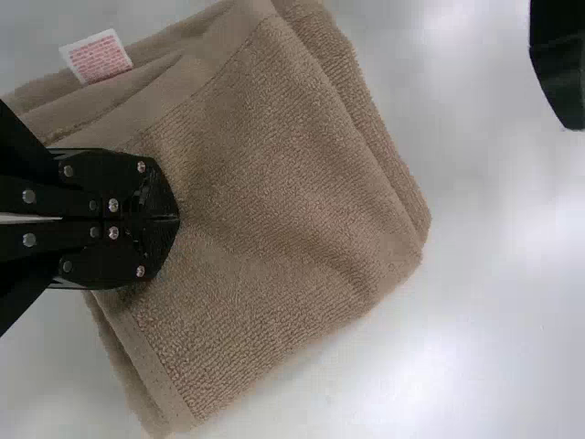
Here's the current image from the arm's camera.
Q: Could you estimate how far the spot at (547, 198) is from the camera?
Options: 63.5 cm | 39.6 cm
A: 39.6 cm
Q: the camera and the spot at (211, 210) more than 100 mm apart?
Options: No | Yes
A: Yes
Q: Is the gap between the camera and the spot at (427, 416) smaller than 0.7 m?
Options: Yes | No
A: Yes
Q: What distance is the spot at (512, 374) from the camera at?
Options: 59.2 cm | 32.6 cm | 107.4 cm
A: 32.6 cm
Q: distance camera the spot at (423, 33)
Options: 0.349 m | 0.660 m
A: 0.349 m
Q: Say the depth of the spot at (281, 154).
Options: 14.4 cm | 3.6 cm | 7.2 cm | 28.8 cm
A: 28.8 cm
